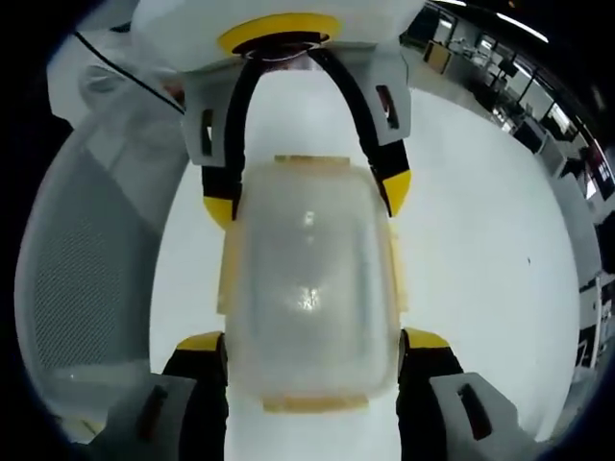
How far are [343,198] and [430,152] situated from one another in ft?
0.722

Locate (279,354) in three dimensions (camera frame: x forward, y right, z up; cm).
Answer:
(14.1, -2.5, -9.4)

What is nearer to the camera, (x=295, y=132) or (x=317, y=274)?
(x=317, y=274)

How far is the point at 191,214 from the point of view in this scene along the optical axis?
0.695 ft

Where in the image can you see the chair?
[86,278]

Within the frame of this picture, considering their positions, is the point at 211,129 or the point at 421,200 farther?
the point at 421,200

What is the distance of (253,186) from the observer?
18.3 centimetres

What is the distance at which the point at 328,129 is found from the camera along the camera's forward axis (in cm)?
27.9

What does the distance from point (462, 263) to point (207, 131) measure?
28.9cm

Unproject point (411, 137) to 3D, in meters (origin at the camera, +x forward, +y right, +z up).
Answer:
(0.289, 0.174, 0.170)

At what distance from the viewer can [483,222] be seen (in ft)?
0.762

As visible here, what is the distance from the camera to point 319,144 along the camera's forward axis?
26.3 cm

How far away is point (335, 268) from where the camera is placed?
6.68 inches

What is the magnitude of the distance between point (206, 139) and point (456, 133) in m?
0.485

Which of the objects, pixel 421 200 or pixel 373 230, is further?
pixel 421 200

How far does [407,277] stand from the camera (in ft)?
0.641

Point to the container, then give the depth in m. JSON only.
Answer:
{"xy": [309, 287], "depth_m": 0.163}

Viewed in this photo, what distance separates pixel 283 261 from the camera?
17.0 cm

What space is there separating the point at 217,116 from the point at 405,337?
0.513 ft
